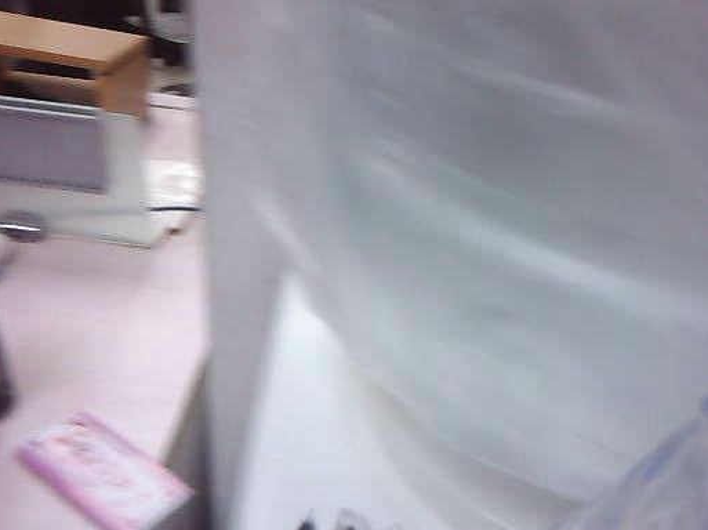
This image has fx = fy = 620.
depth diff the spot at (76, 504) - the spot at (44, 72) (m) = -0.50
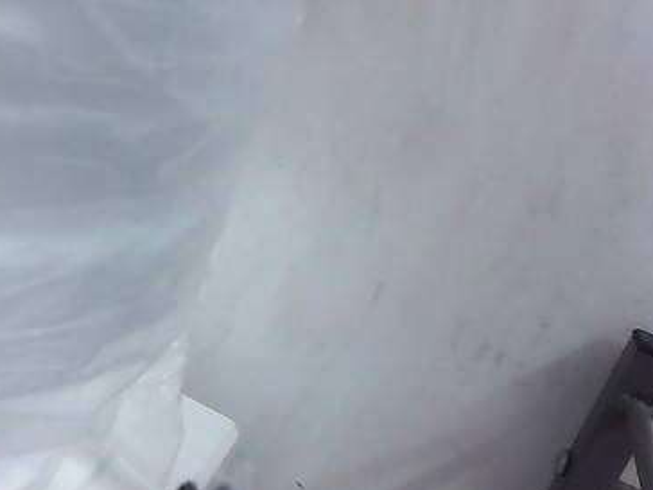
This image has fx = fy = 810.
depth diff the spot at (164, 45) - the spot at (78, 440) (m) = -0.08
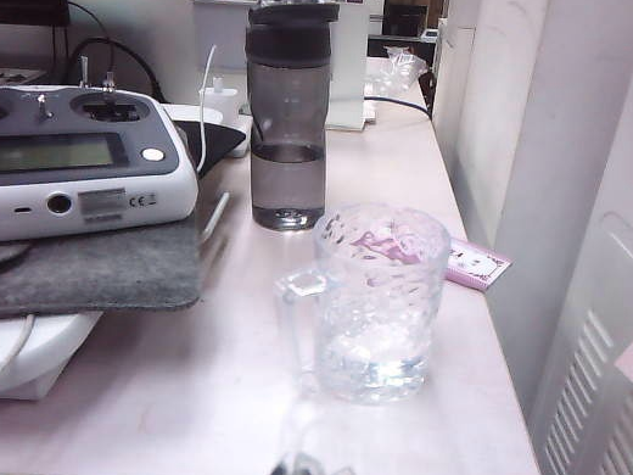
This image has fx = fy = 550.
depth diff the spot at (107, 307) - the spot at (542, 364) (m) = -0.28
